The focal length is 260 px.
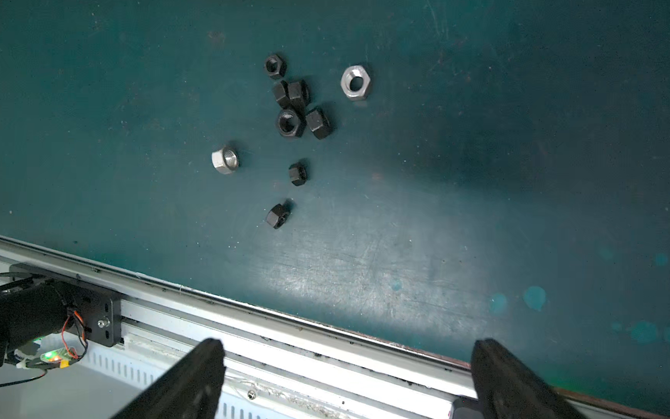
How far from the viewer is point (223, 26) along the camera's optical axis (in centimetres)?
26.5

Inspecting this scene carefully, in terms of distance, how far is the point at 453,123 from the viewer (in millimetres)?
215

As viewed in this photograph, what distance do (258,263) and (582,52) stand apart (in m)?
0.325

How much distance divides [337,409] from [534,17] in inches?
14.57

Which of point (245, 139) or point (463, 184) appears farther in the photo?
point (245, 139)

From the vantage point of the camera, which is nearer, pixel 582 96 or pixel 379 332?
pixel 582 96

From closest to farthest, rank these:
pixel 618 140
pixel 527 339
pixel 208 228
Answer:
pixel 618 140 < pixel 527 339 < pixel 208 228

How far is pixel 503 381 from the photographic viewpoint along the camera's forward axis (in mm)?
78

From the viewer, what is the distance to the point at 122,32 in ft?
0.986

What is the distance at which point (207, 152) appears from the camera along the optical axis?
0.285m

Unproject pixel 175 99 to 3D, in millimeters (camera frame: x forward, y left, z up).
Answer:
(290, 175, 113)

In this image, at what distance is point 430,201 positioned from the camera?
226 mm

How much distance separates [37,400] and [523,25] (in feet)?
2.488

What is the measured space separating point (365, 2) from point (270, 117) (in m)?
0.128

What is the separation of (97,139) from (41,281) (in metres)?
0.197

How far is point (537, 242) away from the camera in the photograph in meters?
0.206

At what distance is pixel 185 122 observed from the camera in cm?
28.9

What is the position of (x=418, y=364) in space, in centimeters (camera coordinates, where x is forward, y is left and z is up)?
(24.2, -7.9, -13.5)

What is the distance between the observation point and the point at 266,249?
277mm

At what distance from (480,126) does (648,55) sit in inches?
4.50

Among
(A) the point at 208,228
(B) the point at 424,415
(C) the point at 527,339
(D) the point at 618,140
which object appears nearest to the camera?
(D) the point at 618,140

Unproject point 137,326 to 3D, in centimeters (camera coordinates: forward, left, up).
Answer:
(34.2, 25.4, -14.0)
